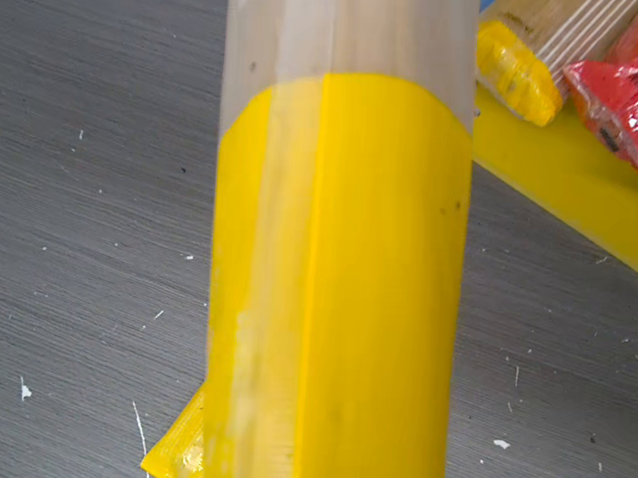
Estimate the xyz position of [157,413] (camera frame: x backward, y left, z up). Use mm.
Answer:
(-397, 140, -142)

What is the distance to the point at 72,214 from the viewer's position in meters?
0.475

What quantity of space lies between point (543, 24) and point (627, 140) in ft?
0.286

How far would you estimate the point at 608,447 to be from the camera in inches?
14.61

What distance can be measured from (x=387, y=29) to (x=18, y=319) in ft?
1.535

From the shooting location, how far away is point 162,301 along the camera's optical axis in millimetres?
437

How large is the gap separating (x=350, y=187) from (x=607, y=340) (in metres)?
0.434

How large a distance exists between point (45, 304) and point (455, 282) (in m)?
0.462

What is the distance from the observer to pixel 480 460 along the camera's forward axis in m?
0.371

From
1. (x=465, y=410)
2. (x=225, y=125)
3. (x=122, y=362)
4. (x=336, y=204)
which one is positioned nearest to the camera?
(x=336, y=204)

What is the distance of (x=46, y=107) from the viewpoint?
52.6 centimetres

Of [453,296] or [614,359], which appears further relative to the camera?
[614,359]

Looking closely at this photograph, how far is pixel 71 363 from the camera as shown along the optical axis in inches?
16.40

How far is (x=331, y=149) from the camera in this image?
0.070 metres

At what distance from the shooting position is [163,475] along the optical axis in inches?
14.52

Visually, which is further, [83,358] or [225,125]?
[83,358]

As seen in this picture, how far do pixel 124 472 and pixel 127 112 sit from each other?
1.105ft

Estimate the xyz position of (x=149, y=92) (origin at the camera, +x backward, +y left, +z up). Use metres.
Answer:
(-0.530, 0.179, 0.141)

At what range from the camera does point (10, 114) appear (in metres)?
0.524

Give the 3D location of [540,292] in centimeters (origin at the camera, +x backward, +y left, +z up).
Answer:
(-42.7, -20.4, -4.8)

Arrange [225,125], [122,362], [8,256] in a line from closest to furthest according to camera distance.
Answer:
1. [225,125]
2. [122,362]
3. [8,256]

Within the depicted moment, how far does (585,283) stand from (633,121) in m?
0.187

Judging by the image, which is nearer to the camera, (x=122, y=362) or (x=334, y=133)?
(x=334, y=133)
